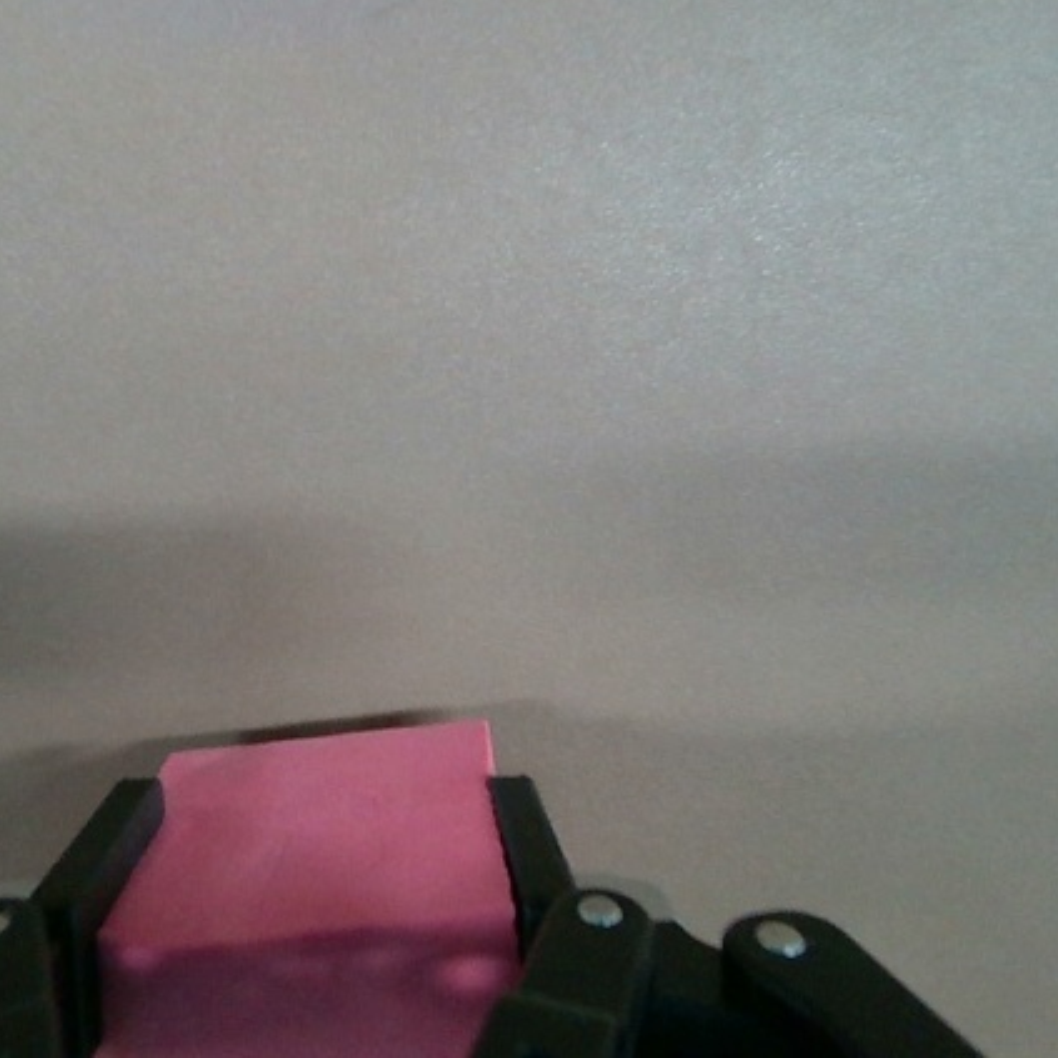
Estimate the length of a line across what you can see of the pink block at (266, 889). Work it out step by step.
Actual span ≈ 5.2 cm
Edges: (126, 889), (508, 889)
Span in the image = 508 - 126 = 382 px
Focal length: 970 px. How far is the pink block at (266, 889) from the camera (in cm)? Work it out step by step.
Depth = focal length × actual span / span in the image = 970 × 5.2 / 382 = 13.2 cm
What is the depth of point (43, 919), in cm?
11.5
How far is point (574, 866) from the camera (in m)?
0.199
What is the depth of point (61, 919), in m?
0.118
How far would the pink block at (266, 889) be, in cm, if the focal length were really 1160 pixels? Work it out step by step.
Depth = focal length × actual span / span in the image = 1160 × 5.2 / 382 = 15.8 cm
